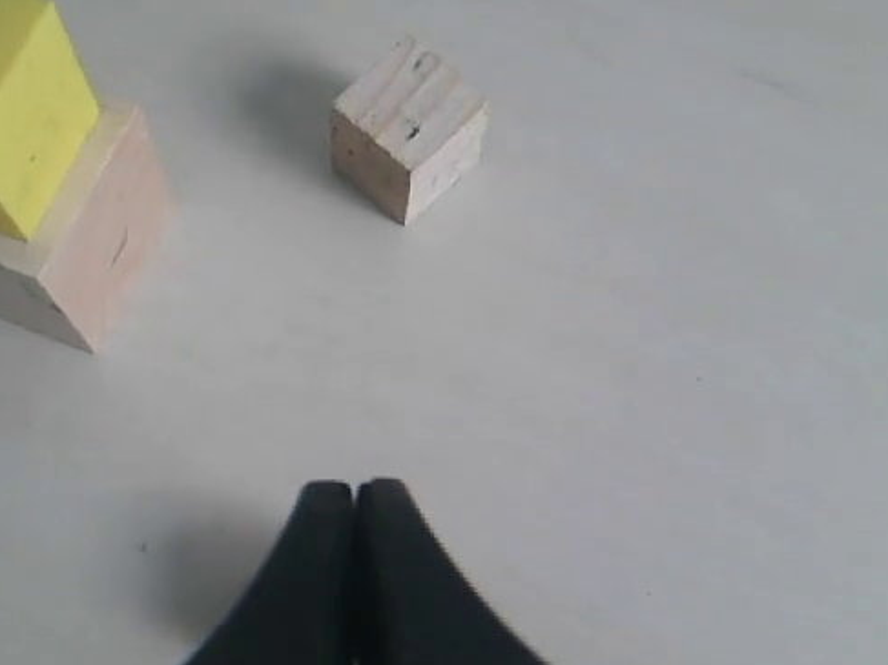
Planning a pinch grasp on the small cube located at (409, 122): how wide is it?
6.6cm.
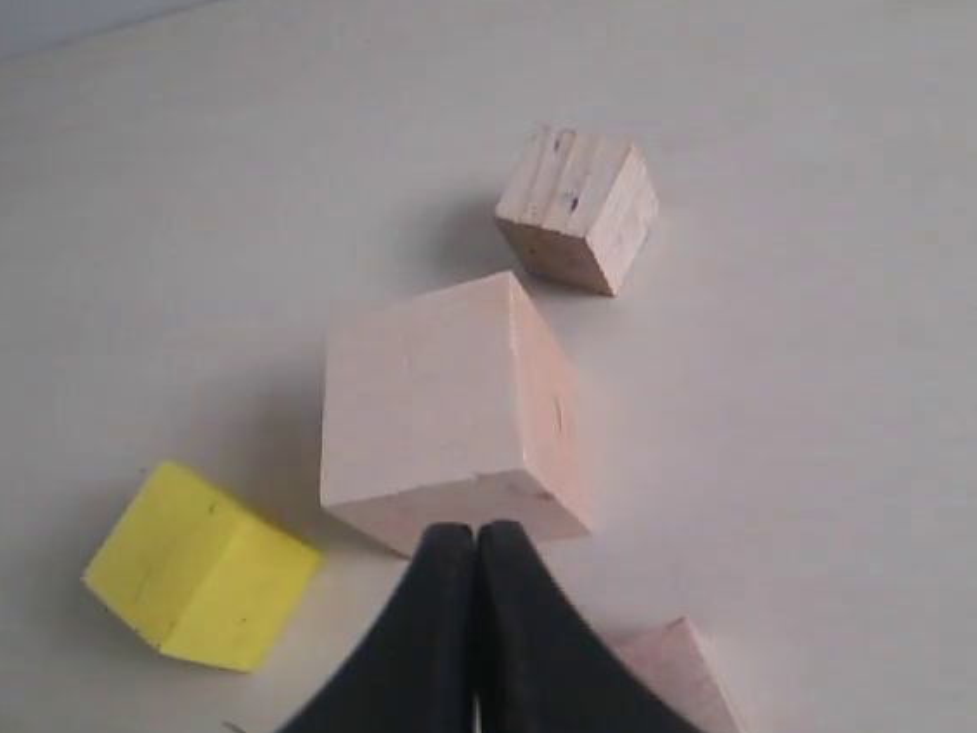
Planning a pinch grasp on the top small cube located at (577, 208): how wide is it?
6.7cm.
